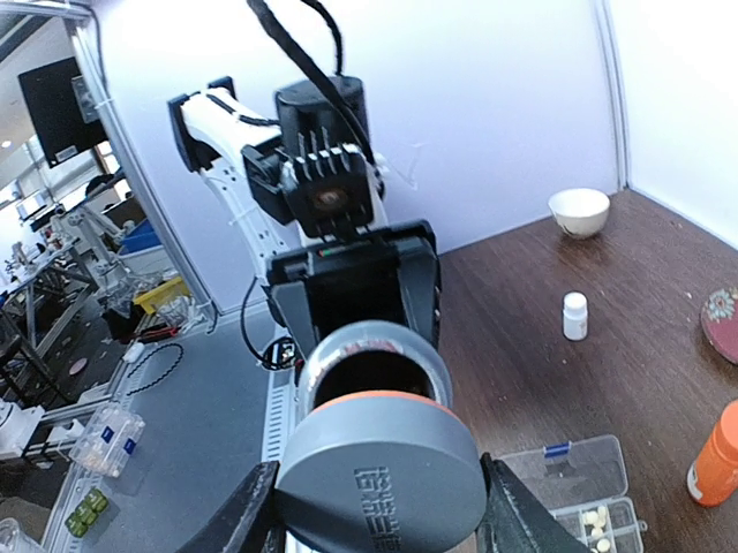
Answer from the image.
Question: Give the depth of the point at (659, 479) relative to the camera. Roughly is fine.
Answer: 28 centimeters

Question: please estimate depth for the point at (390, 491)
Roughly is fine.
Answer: 7 centimeters

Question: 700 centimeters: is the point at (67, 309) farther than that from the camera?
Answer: nope

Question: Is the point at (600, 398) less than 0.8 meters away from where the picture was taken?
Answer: yep

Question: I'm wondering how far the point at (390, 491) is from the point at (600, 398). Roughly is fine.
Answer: 42 centimeters

